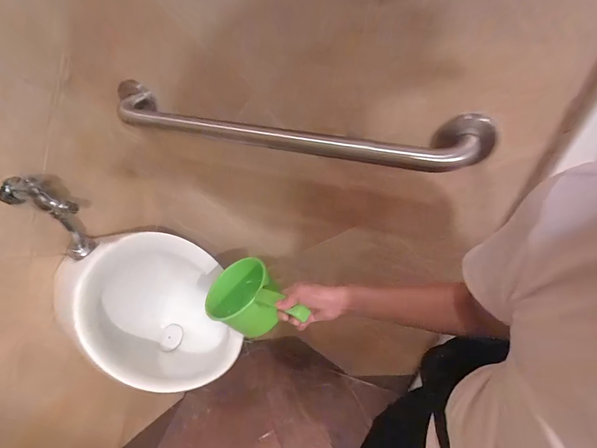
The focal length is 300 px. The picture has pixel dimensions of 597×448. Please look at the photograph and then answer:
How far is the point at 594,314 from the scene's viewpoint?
168mm

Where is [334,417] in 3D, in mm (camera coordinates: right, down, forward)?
(132, 710, 1091)

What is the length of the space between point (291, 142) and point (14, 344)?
68.9 cm

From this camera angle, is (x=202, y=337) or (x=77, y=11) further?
(x=202, y=337)

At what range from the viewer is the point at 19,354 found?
0.611m

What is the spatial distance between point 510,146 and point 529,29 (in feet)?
0.473

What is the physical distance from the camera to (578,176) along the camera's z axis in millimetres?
188

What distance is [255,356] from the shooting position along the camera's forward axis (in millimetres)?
1221

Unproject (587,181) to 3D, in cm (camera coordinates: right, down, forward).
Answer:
(17.8, -2.6, 18.3)

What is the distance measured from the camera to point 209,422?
1.081 m

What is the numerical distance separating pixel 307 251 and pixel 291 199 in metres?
0.152

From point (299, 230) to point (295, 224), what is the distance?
0.060 ft

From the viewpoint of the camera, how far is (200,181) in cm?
68.3

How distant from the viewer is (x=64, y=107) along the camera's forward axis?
59.4 cm

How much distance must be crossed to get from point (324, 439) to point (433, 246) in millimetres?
871

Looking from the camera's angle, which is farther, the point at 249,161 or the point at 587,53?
the point at 249,161

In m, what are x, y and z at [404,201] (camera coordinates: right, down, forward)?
(0.186, -0.040, 0.521)

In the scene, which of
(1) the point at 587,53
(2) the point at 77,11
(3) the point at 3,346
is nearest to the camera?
(1) the point at 587,53

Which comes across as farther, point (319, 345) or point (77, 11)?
point (319, 345)

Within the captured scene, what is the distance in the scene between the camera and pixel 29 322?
60.0cm

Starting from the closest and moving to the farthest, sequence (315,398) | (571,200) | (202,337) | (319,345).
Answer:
(571,200) < (202,337) < (319,345) < (315,398)

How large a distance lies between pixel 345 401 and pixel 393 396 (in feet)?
0.586

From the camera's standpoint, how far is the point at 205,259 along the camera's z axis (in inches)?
29.86
